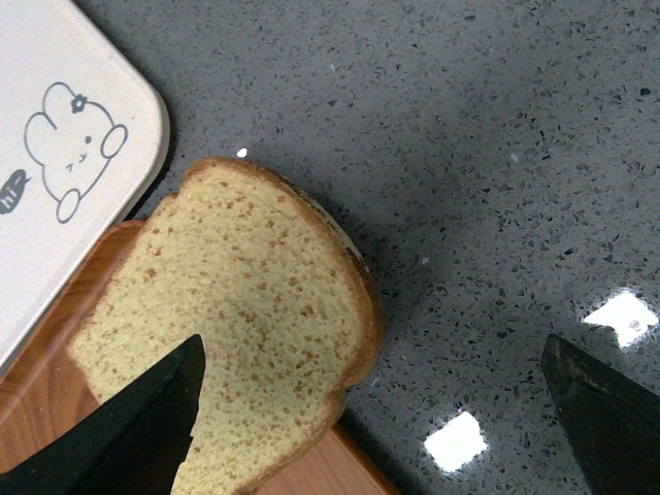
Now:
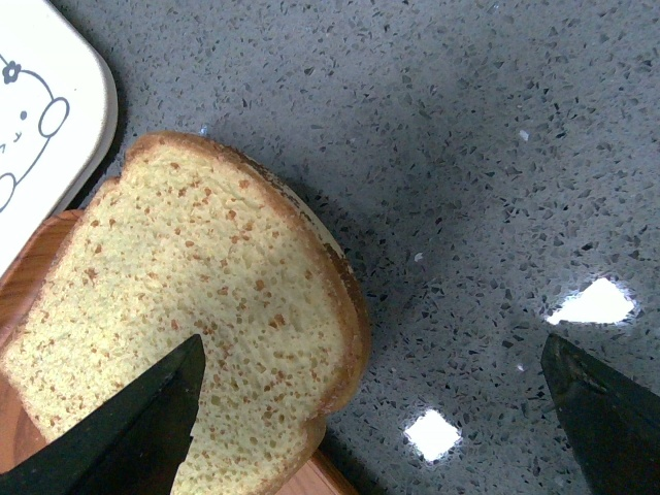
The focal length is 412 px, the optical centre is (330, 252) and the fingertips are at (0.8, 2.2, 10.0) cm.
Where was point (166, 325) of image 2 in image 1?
[214, 315]
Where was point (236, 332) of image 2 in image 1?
[273, 320]
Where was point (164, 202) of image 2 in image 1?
[214, 214]
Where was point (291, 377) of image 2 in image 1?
[318, 357]
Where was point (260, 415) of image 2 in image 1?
[292, 388]
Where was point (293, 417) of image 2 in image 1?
[319, 389]
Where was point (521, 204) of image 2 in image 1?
[512, 216]
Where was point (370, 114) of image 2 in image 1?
[385, 140]
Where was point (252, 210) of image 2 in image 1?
[287, 221]
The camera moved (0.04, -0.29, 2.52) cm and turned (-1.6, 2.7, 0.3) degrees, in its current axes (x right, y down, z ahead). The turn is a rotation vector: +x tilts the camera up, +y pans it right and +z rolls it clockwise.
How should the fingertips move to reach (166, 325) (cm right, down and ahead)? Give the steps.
In image 1: (214, 315)
Lens distortion: small
Corrected for the turn = (214, 315) rotated by (1.6, -2.7, -0.3) degrees = (194, 305)
Shift in x = 194 - 166 = 28 px
Pixels from centre = 194 - 330 = -136 px
Depth = (focal length · move right - pixels from centre · move ahead) / shift = (412 · 0.04 - (-136) · 2.52) / 28 = (16.48 - (-342.72)) / 28 = 359.2 / 28 = 12.8 cm
Right of the camera = (x - centre x) · depth / focal length = (166 - 330) · 12.8 / 412 = -5.1 cm
Down from the camera = (y - centre y) · depth / focal length = (325 - 252) · 12.8 / 412 = 2.3 cm
Offset = (right, down, depth) - fingertips = (-5.1, 2.3, 12.8) - (0.8, 2.2, 10.0) = (-5.9, 0.1, 2.8) cm
Between the fingers? no
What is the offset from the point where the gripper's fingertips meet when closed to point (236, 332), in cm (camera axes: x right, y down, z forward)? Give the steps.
In image 1: (273, 320)
Lens distortion: small
Corrected for the turn = (273, 320) rotated by (1.6, -2.7, -0.3) degrees = (254, 309)
Shift in y = 309 - 332 = -23 px
Pixels from centre = 309 - 252 = 57 px
Depth = (focal length · move down - pixels from centre · move ahead) / shift = (412 · (-0.29) - 57 · 2.52) / (-23) = (-119.48 - 143.64) / (-23) = -263.12 / (-23) = 11.4 cm
Right of the camera = (x - centre x) · depth / focal length = (236 - 330) · 11.4 / 412 = -2.6 cm
Down from the camera = (y - centre y) · depth / focal length = (332 - 252) · 11.4 / 412 = 2.2 cm
Offset = (right, down, depth) - fingertips = (-2.6, 2.2, 11.4) - (0.8, 2.2, 10.0) = (-3.4, 0.0, 1.4) cm
Between the fingers? maybe
